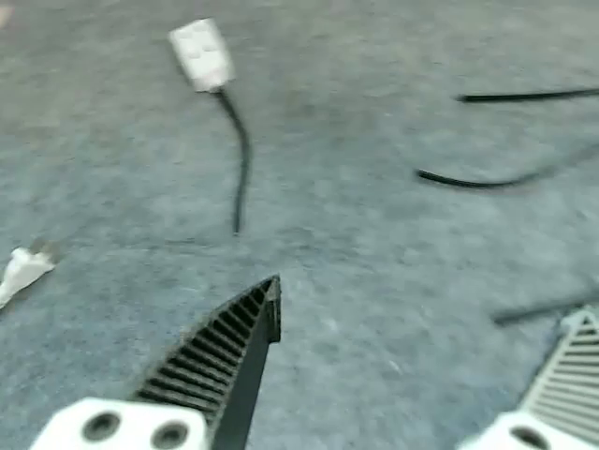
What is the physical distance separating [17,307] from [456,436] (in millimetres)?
256

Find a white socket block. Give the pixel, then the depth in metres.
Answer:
[201, 55], 0.295 metres

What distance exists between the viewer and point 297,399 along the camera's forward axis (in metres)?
0.21

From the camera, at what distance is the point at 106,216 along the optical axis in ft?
0.90

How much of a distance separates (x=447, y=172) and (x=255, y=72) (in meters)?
0.15

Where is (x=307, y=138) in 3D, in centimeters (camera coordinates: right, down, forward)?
(0.6, -5.7, 27.4)

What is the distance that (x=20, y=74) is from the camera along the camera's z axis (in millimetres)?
343

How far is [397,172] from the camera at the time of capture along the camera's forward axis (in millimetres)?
255

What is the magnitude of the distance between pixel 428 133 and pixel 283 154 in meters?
0.09

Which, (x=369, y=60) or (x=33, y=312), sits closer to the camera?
(x=33, y=312)

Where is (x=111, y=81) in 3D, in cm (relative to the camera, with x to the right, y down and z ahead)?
(-14.2, -11.0, 32.3)

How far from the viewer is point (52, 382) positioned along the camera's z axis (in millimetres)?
235

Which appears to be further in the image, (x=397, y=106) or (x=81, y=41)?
(x=81, y=41)

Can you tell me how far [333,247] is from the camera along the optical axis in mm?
242

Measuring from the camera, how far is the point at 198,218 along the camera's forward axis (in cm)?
26.2

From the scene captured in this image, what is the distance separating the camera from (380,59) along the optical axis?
0.956 feet

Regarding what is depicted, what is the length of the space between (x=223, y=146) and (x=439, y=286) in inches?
6.35

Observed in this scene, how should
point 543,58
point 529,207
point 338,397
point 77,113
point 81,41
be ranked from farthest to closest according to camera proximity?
1. point 81,41
2. point 77,113
3. point 543,58
4. point 529,207
5. point 338,397

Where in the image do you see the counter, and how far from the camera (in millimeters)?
(374, 235), 241 millimeters
